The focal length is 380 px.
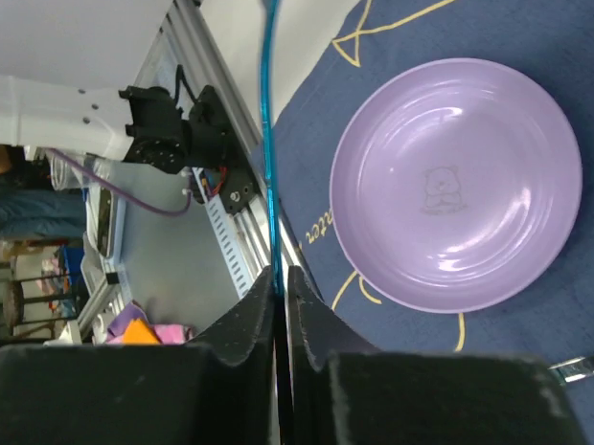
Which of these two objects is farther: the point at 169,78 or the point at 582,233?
the point at 169,78

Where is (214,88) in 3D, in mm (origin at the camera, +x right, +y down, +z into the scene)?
(-121, -196, 547)

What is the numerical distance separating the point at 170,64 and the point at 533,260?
62.7 cm

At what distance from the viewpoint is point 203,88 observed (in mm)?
572

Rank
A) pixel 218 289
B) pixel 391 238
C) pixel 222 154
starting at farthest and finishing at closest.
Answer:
1. pixel 218 289
2. pixel 222 154
3. pixel 391 238

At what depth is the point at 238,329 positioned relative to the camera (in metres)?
0.09

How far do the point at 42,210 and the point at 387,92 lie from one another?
2608 mm

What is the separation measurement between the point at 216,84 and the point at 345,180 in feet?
0.96

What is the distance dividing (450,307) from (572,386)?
9.0cm

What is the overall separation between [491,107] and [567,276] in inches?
5.17

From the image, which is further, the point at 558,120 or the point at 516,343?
the point at 516,343

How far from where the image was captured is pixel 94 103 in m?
0.39

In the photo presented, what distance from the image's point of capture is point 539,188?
25.7cm

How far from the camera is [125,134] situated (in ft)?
1.31

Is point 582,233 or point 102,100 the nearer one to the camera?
point 582,233

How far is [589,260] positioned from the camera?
24.7cm

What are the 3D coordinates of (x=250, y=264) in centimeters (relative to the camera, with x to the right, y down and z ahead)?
(-6.2, 5.6, 50.3)

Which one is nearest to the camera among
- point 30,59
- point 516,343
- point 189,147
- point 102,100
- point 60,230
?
point 516,343

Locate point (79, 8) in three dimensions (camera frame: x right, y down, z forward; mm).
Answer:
(-348, -345, 595)

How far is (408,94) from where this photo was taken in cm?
31.9

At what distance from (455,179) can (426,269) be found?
7.9cm

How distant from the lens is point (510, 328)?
0.28m

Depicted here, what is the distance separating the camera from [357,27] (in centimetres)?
37.2
